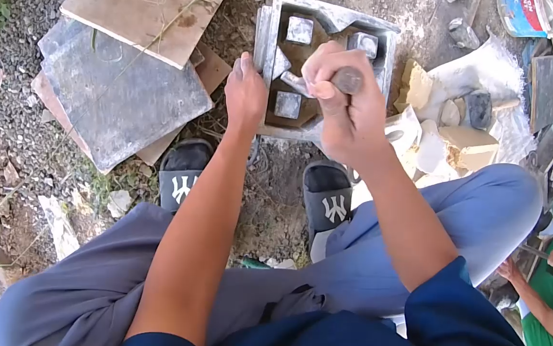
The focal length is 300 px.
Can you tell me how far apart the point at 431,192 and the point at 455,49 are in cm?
44.8

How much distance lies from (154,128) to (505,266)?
1305 mm

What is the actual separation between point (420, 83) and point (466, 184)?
291mm

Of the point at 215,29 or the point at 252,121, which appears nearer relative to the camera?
the point at 252,121

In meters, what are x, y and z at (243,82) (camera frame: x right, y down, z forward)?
(-0.048, -0.131, 0.417)

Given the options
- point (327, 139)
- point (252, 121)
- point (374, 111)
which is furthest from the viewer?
point (252, 121)

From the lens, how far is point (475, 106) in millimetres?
667

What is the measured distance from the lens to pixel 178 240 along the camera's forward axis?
11.62 inches

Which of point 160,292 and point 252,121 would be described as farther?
point 252,121

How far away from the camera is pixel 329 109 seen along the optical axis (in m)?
0.244

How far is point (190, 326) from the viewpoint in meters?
0.260

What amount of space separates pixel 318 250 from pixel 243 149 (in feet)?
1.137

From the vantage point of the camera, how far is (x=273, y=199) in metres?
0.654

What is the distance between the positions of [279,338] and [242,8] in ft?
1.823

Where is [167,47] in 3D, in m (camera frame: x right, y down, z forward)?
(-0.163, -0.189, 0.399)

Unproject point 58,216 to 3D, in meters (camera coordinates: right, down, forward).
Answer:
(-0.495, 0.114, 0.541)

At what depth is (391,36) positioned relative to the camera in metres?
0.453

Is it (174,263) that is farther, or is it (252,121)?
(252,121)

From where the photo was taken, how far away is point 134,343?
21.4cm

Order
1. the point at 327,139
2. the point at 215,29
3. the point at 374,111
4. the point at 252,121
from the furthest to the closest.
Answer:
the point at 215,29, the point at 252,121, the point at 327,139, the point at 374,111

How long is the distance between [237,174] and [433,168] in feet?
1.627

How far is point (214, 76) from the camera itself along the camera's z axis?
1.706ft

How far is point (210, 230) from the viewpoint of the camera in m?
0.319
